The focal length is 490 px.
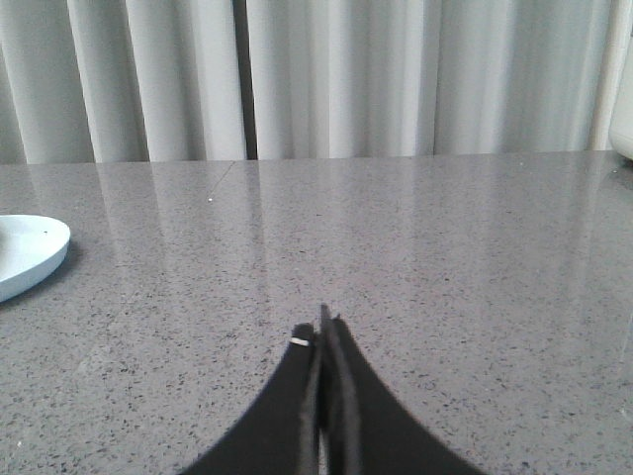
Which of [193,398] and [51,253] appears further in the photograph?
[51,253]

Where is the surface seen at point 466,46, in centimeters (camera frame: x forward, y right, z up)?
(70.9, 22.1, 26.0)

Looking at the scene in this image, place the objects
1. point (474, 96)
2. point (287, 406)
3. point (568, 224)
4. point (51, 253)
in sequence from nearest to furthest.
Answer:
point (287, 406) → point (51, 253) → point (568, 224) → point (474, 96)

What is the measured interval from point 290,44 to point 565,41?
39.3 centimetres

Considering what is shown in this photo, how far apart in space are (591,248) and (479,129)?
1.218 feet

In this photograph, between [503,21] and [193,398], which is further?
[503,21]

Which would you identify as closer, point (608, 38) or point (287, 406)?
point (287, 406)

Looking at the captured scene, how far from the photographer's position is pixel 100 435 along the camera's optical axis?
234mm

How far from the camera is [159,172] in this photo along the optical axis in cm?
70.7

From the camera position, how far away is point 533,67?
72.7 centimetres

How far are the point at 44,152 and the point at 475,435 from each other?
30.37 inches

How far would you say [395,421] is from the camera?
7.3 centimetres

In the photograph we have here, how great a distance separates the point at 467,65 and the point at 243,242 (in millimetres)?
468

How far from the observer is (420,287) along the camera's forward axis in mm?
361

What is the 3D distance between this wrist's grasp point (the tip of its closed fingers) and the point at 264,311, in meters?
0.223

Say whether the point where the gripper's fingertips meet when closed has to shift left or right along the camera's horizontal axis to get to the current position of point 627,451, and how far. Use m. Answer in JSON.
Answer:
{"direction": "right", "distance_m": 0.136}

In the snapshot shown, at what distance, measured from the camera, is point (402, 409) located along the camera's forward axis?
77mm

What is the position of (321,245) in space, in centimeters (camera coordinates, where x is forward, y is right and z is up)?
(44.0, 0.8, -1.8)

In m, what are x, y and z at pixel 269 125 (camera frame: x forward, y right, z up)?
(0.745, -0.067, 0.154)

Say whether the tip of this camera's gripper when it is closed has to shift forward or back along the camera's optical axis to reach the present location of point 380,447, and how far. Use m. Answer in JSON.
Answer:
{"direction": "back", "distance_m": 0.050}

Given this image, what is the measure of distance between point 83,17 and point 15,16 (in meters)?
0.098

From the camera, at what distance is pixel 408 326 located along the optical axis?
0.313 m

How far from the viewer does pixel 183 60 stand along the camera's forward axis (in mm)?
748

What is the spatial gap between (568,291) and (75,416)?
32.2 cm

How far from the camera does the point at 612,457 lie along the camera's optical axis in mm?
213

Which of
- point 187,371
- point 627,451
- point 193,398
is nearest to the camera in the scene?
point 627,451

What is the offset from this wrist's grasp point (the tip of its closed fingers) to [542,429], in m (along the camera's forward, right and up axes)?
(0.113, 0.104, -0.063)
